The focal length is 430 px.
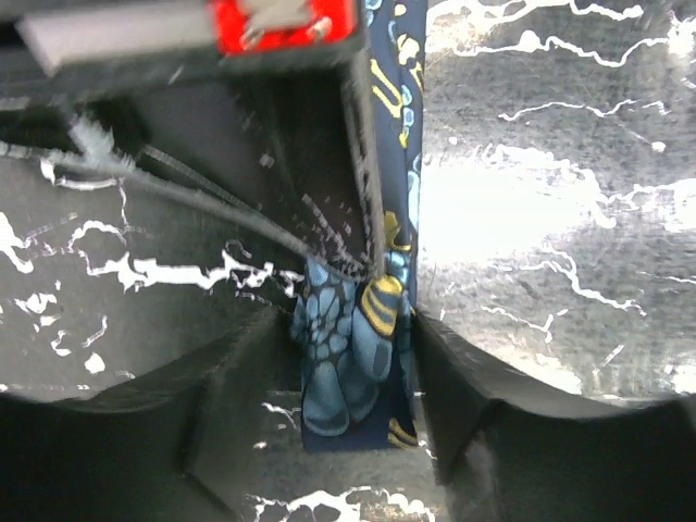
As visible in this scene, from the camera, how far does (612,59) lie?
14.8 centimetres

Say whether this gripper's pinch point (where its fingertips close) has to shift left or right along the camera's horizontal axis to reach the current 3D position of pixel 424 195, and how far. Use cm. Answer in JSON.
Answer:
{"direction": "right", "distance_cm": 2.9}

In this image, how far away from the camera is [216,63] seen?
0.064 metres

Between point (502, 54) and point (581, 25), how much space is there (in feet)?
0.097

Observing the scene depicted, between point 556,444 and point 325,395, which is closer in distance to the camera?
point 556,444

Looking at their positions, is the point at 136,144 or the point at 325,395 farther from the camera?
the point at 325,395

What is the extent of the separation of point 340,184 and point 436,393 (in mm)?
61

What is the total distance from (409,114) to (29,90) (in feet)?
0.348

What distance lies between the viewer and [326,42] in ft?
0.204

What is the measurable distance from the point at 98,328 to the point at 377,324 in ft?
0.337

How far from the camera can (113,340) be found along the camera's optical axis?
0.153 metres

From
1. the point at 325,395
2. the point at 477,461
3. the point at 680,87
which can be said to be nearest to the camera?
the point at 477,461

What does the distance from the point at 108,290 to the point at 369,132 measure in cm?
11.7

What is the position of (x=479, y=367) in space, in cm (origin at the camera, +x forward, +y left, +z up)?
(9.3, -2.9, -2.3)

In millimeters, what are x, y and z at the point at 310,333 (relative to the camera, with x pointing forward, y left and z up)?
(135, 12, -22)

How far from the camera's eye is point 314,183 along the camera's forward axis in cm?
10.6

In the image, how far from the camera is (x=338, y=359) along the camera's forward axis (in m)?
0.130

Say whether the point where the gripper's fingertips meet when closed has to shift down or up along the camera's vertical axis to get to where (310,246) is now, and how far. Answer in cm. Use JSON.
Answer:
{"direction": "up", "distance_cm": 2.5}

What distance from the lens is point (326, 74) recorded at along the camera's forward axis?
82 mm

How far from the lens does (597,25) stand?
5.81 inches

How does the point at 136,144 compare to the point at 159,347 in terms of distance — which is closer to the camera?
the point at 136,144

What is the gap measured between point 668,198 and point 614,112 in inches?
1.45

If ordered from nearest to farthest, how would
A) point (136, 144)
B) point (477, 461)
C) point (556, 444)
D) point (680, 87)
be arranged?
point (556, 444)
point (477, 461)
point (136, 144)
point (680, 87)

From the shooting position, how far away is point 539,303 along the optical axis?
154mm

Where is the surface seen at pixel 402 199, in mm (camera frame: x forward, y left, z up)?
(144, -18, 22)

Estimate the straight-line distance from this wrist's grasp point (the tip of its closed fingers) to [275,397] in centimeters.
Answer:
3.9

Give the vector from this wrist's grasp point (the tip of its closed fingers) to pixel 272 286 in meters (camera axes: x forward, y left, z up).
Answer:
(0.003, 0.026, 0.012)
